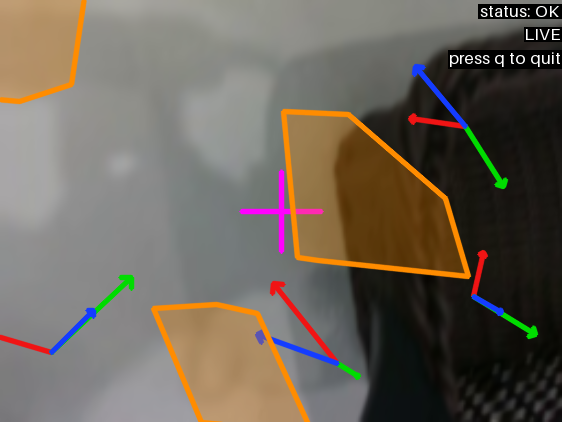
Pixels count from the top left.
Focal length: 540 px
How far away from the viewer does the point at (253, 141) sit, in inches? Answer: 9.5 inches.
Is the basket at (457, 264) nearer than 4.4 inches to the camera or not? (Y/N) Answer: N.
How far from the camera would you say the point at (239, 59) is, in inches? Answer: 9.3 inches.
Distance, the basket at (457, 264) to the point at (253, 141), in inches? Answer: 4.9 inches.
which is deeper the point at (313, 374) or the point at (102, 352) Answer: The point at (313, 374).
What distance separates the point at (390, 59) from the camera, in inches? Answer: 10.2 inches.
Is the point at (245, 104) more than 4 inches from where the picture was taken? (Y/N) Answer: Y.
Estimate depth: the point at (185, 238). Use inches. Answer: 9.4 inches.
